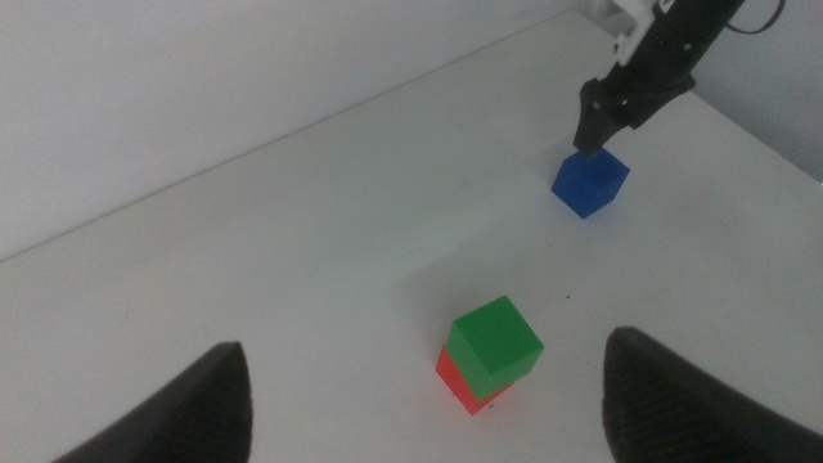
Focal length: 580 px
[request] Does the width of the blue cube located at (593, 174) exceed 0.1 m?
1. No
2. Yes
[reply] 1. No
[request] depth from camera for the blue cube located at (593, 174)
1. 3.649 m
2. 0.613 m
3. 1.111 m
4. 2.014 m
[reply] 2. 0.613 m
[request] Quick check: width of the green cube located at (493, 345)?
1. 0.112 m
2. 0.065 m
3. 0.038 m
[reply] 2. 0.065 m
